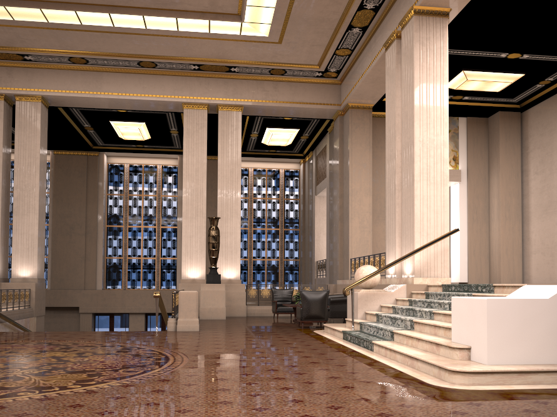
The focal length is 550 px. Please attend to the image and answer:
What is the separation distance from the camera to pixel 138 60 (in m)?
16.0

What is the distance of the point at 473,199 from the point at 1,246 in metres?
14.3

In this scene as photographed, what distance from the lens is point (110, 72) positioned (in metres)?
16.6

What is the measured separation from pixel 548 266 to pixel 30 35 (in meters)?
15.4

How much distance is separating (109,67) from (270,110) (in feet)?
15.9

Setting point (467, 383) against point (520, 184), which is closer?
point (467, 383)

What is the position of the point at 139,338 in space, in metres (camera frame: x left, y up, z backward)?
(2.40, -2.24, -9.34)

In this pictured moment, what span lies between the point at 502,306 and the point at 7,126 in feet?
50.5

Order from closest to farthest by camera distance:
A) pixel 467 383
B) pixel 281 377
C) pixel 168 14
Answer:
pixel 467 383 < pixel 281 377 < pixel 168 14

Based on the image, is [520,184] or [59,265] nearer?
[520,184]

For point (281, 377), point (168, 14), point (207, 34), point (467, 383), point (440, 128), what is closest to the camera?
point (467, 383)

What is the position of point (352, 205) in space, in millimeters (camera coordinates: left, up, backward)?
(-2193, 83, -16385)

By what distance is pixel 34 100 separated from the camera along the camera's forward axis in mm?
16358

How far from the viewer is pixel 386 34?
13.0 metres

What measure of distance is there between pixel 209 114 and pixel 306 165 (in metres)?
6.75

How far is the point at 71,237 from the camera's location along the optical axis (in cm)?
2241

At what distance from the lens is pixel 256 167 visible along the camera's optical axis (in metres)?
24.4

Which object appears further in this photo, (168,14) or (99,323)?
(99,323)

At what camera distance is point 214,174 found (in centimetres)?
2349

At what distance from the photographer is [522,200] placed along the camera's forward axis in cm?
1715

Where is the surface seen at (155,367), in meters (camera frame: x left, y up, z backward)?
(1.39, -1.80, -6.09)

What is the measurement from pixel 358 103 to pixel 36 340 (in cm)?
1139

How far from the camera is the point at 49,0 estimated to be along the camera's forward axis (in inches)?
521
